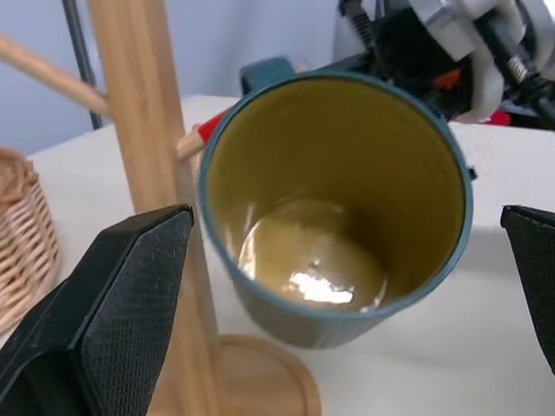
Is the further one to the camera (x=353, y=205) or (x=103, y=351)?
(x=353, y=205)

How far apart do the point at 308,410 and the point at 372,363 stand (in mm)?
59

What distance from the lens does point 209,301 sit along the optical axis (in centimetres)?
22.8

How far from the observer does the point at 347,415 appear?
0.27 metres

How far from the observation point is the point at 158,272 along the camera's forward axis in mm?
84

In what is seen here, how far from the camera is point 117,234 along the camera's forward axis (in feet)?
0.26

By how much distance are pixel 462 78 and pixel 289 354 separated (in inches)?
7.67

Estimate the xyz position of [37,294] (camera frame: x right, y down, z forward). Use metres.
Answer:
(-0.182, 0.066, 0.361)

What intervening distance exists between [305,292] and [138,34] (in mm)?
120

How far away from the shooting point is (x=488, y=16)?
161 mm

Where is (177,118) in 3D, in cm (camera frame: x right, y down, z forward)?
(-3.9, -3.6, 18.3)

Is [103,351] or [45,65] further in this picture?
[45,65]

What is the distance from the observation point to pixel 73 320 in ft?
0.20

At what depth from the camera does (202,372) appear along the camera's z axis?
9.16 inches

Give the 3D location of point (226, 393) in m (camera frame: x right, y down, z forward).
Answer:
(-0.027, 0.101, 0.255)

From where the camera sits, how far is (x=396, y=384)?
0.28m

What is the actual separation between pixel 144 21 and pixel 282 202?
91mm

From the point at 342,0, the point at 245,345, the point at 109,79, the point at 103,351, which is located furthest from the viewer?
the point at 245,345

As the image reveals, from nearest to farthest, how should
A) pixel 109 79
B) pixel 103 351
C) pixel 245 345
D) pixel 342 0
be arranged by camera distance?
pixel 103 351
pixel 109 79
pixel 342 0
pixel 245 345

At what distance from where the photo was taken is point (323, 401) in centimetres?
27.5

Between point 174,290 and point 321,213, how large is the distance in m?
0.12

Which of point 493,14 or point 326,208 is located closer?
point 493,14

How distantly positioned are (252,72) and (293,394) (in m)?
0.18
